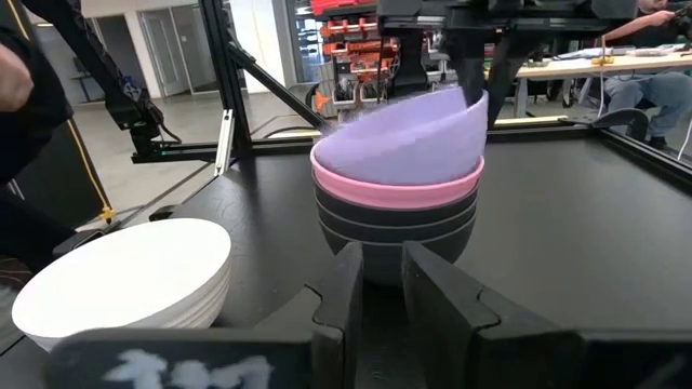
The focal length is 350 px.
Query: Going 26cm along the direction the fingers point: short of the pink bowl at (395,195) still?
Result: Nope.
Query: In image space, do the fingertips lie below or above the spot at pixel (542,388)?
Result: In the photo, the fingertips are above the spot at pixel (542,388).
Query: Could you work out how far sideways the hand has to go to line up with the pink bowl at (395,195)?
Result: 0.9in right, more or less.
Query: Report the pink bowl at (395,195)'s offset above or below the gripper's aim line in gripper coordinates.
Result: You'd move 1.0in down.
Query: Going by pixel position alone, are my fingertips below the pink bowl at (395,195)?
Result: Yep.
